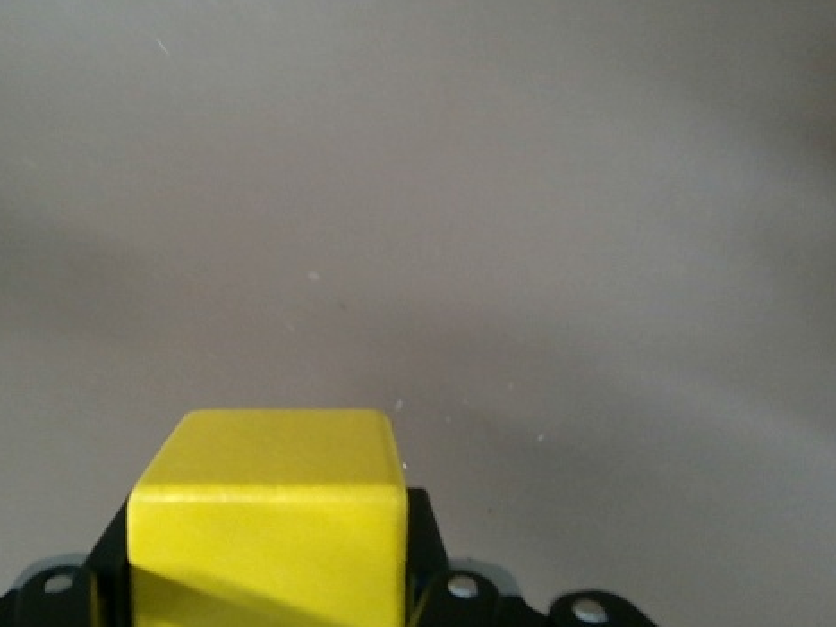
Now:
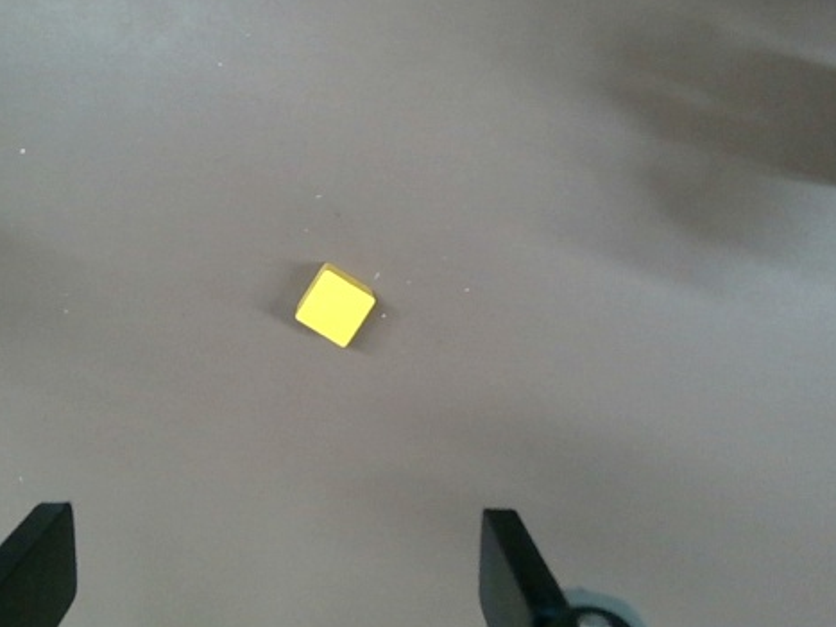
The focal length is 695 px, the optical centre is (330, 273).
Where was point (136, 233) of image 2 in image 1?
[13, 306]
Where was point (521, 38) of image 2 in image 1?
[680, 26]
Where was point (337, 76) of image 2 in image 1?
[354, 70]
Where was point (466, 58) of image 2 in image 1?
[579, 54]
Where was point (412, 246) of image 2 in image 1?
[458, 360]
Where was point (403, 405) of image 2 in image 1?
hidden
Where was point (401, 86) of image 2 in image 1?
[463, 96]
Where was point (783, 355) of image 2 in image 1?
out of view
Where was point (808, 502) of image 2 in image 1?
out of view
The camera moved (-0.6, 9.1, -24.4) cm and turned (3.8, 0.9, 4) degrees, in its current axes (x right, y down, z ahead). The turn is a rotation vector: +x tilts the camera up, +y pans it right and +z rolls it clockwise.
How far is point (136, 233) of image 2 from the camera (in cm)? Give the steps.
Match in image 1: (13, 306)
Lens distortion: small
With the camera's turn undone = (13, 306) rotated by (-3.8, -0.9, -4) degrees = (2, 376)
Shift in y = 376 - 233 = 143 px
Pixels from centre = 376 - 273 = 103 px
Depth = (focal length · move down - pixels from centre · move ahead) / shift = (695 · 9.1 - 103 · (-24.4)) / 143 = (6324.5 - (-2513.2)) / 143 = 8837.7 / 143 = 61.8 cm
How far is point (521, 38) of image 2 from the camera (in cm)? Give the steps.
Match in image 1: (680, 26)
Lens distortion: small
With the camera's turn undone = (680, 26) rotated by (-3.8, -0.9, -4) degrees = (643, 56)
Shift in x = 643 - 521 = 122 px
Pixels from centre = 643 - 330 = 313 px
Depth = (focal length · move right - pixels from centre · move ahead) / shift = (695 · (-0.6) - 313 · (-24.4)) / 122 = (-417 - (-7637.2)) / 122 = 7220.2 / 122 = 59.2 cm
